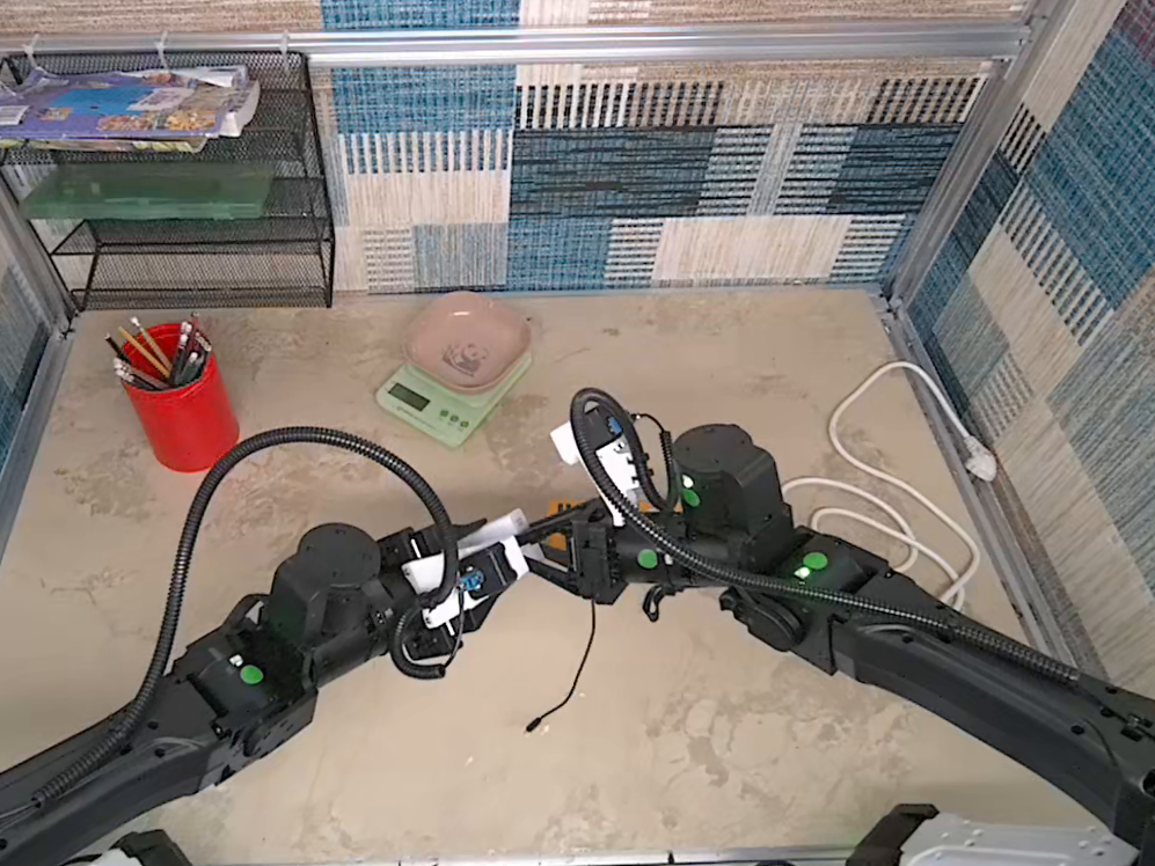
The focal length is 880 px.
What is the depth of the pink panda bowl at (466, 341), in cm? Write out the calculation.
Edge pixels: (404, 341), (527, 341)
Real size ~ 15.7 cm
Apparent size = 527 - 404 = 123 px
Depth = focal length * real size / apparent size = 880 * 15.7 / 123 = 112.3 cm
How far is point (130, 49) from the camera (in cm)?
93.1
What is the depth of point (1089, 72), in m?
0.90
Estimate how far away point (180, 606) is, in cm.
56.9
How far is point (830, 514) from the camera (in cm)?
100.2
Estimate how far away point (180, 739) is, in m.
0.53
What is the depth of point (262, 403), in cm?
112.0
